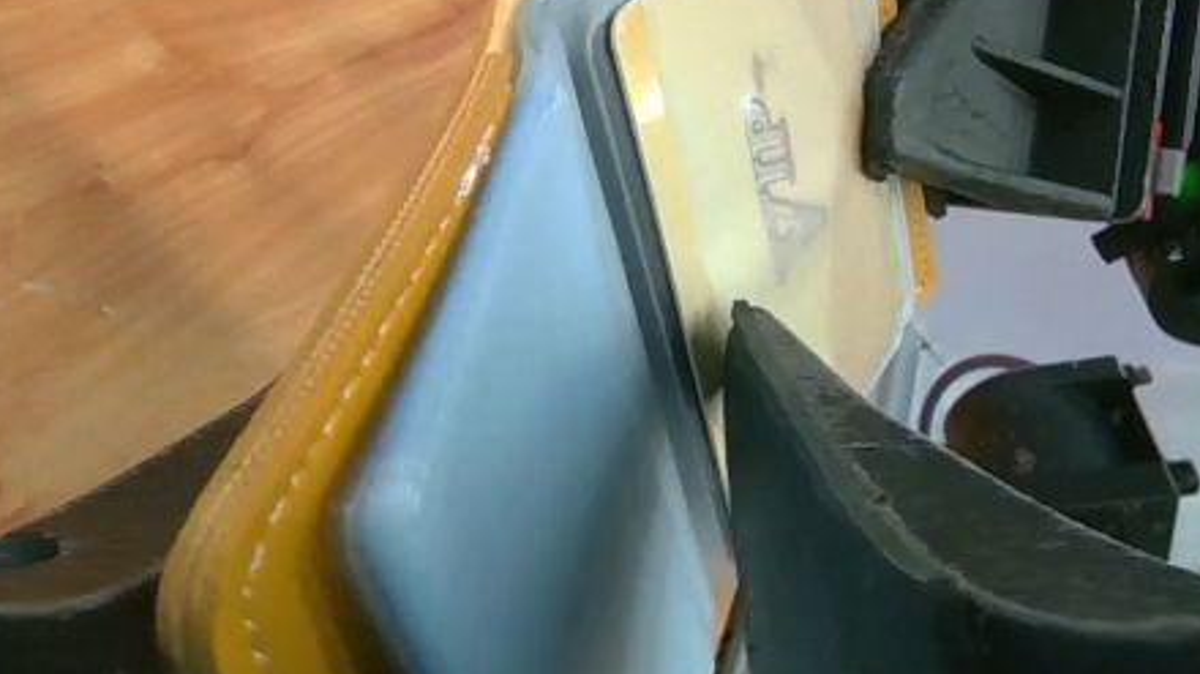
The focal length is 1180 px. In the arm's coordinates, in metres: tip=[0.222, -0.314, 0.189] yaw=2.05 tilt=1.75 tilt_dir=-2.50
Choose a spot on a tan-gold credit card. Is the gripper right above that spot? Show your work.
Tan-gold credit card: pixel (745, 31)
Where the gripper would land: (566, 329)
Error right in the image ≈ -0.006 m, after correcting for the viewing angle (in raw pixels, the point is right of the landing spot)
Error up in the image ≈ 0.017 m
Image right, in the arm's axes = (cos(yaw), sin(yaw)) = (cos(2.05), sin(2.05)) = (-0.461, 0.887)
Image up, in the arm's axes = (-sin(yaw), cos(yaw)) = (-0.887, -0.461)
Move = error right × image right + error up × image up = -0.006 × (-0.461, 0.887) + 0.017 × (-0.887, -0.461) = (-0.012, -0.013) m
New position = tip + move = (0.222, -0.314) + (-0.012, -0.013) = (0.210, -0.327) m
Length of the move = √((-0.012)² + (-0.013)²) = 0.018 m
Lined up (within 0.02 m)? 0.018 < 0.02, so yes
